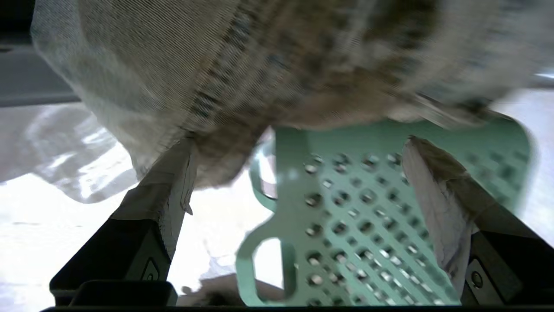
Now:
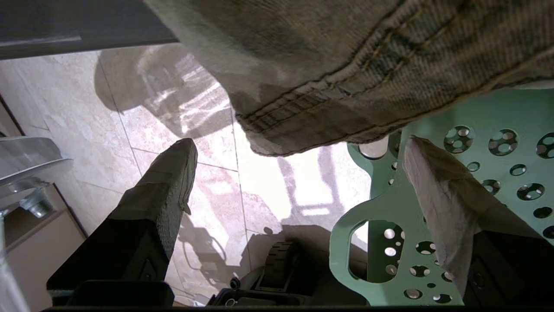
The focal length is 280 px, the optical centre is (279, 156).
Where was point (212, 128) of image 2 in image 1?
[117, 189]
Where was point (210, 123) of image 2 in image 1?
[115, 184]
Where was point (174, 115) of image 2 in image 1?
[73, 180]
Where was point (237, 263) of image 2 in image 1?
out of view
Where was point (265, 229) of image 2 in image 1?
[183, 288]
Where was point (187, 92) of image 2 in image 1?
[88, 154]
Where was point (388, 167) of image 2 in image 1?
[289, 203]
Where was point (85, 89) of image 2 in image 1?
out of view
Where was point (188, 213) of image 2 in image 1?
hidden
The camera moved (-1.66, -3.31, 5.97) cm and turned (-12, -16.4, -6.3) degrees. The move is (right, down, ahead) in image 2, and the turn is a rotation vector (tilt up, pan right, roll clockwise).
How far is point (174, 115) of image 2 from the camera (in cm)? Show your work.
Same point in image 1: (73, 180)
Lens distortion: small
Corrected for the turn = (73, 180) rotated by (12, 16.4, 6.3) degrees = (178, 106)
Parallax in y = 106 - 115 = -9 px, too small to triangulate
Estimated depth: about 65.9 cm
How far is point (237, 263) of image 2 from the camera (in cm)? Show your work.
Same point in image 1: out of view, so can't triangulate
Estimated depth: about 91.2 cm
